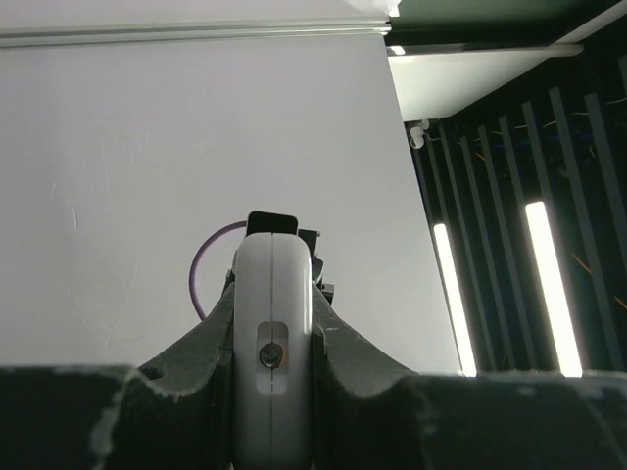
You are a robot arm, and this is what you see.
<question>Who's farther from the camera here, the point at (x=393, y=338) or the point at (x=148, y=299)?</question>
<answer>point at (x=393, y=338)</answer>
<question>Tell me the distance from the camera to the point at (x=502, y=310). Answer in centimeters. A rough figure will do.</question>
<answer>249</answer>
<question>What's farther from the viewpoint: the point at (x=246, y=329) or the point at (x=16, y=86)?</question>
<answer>point at (x=16, y=86)</answer>
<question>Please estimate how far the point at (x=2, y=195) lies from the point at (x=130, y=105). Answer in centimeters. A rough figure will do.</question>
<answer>30</answer>
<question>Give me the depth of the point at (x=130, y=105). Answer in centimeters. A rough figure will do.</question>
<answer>84</answer>
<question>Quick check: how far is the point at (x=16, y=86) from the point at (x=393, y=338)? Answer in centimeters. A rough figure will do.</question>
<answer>93</answer>
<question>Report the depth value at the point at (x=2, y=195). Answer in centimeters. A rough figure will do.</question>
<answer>73</answer>
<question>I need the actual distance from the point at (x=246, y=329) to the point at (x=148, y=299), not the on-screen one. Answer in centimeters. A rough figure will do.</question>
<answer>78</answer>
